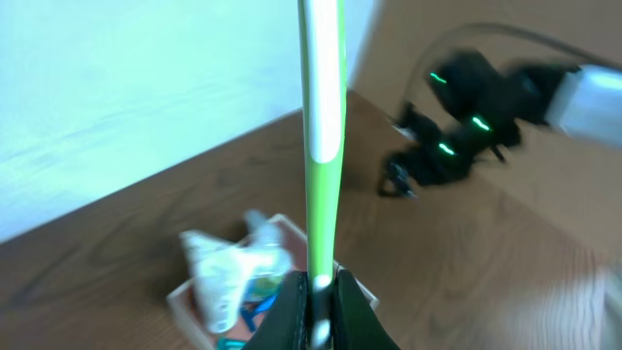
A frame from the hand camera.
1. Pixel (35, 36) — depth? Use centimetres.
33.9
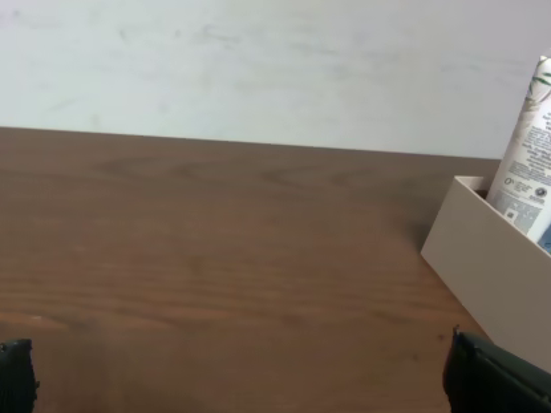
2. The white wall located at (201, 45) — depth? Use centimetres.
54.3
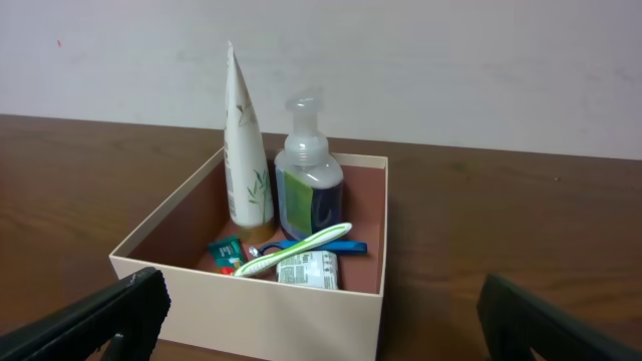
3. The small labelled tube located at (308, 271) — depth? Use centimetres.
28.8
